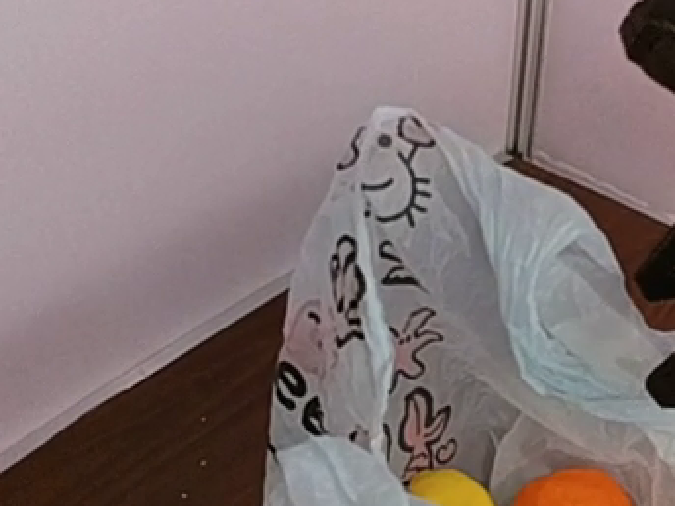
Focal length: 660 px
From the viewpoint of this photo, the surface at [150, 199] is 56.4 centimetres away.
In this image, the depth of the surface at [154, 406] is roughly 56.3 centimetres.
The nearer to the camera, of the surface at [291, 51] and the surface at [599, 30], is the surface at [291, 51].
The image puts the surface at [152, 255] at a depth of 58.6 centimetres.
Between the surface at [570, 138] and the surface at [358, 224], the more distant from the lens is the surface at [570, 138].
